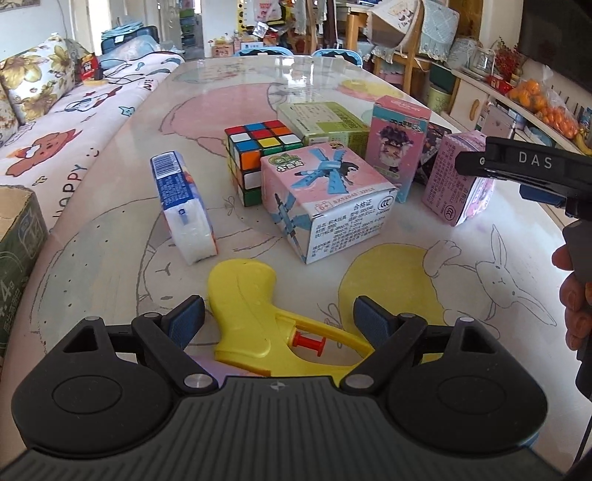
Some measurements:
Measured across, the pink dragonfly toy box at (326,200) comes to 3 in.
In the depth comparison of the pink-purple box at (455,178) and the green box at (326,122), the closer one is the pink-purple box.
Given the pink dragonfly toy box at (326,200) and the tall pink box at (398,141), the farther one from the lens is the tall pink box.
Checking the blue-white tissue pack against the sofa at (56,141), the one with less depth is the blue-white tissue pack.
